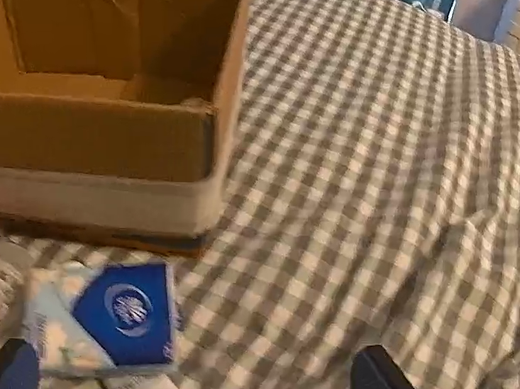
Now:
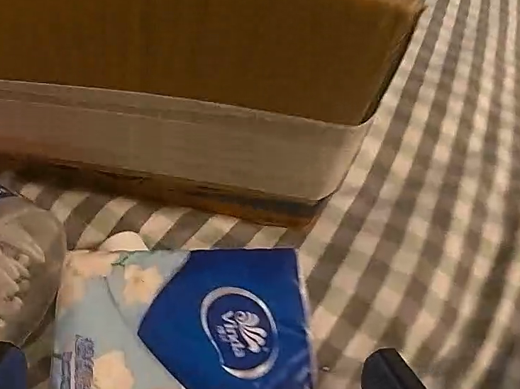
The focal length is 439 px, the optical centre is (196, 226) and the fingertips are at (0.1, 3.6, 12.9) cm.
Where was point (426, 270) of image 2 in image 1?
[284, 279]
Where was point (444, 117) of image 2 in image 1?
[322, 165]
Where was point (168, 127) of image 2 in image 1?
[93, 193]
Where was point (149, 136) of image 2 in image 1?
[82, 199]
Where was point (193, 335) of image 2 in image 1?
[102, 312]
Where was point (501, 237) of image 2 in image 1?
[355, 252]
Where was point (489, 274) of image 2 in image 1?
[342, 280]
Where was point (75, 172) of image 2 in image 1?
[41, 226]
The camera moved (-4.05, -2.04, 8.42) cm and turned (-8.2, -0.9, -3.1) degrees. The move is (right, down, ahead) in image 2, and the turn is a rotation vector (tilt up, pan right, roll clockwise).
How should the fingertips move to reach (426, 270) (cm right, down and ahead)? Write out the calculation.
Same point in image 1: (284, 279)
Lens distortion: too large to triangulate
Estimated depth ≈ 16.1 cm
Right of the camera ≈ 9.4 cm
Down from the camera ≈ 1.8 cm
Offset = (right, down, depth) - fingertips = (9.4, 1.8, 16.1) - (0.1, 3.6, 12.9) = (9.3, -1.8, 3.2) cm
Would closing now pinch that exact spot? no
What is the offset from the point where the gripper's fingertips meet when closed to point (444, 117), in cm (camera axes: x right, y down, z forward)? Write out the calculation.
Same point in image 1: (322, 165)
Lens distortion: too large to triangulate
Estimated depth ≈ 21.4 cm
Right of the camera ≈ 14.0 cm
Down from the camera ≈ -6.2 cm
Offset = (right, down, depth) - fingertips = (14.0, -6.2, 21.4) - (0.1, 3.6, 12.9) = (13.9, -9.8, 8.5) cm
Would closing now pinch that exact spot? no
